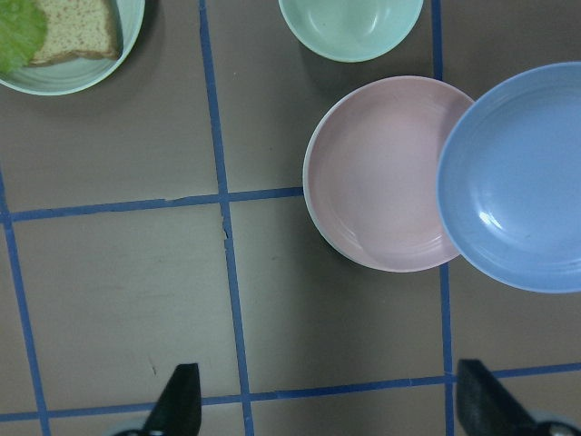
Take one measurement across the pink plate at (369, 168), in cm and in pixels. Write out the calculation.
Real size ~ 20.0 cm
Edge pixels: (375, 267), (393, 77)
Size in the image = sqrt((393 - 375)**2 + (267 - 77)**2) = 191 px
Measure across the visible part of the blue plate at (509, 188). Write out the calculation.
Real size ~ 19.1 cm
Edge pixels: (508, 79), (508, 284)
Size in the image = 284 - 79 = 205 px
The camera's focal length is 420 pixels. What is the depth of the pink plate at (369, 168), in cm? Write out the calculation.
Distance = focal length * real size / size in the image = 420 * 20.0 / 191 = 44.0 cm
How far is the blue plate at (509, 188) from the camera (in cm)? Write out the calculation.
Distance = focal length * real size / size in the image = 420 * 19.1 / 205 = 39.1 cm
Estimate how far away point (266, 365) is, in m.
0.499
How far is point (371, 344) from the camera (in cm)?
49.8
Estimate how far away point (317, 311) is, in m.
0.491
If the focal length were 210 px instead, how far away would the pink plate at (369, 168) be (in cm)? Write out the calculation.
Distance = focal length * real size / size in the image = 210 * 20.0 / 191 = 22.0 cm
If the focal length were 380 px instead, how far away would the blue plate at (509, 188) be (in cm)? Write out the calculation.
Distance = focal length * real size / size in the image = 380 * 19.1 / 205 = 35.4 cm
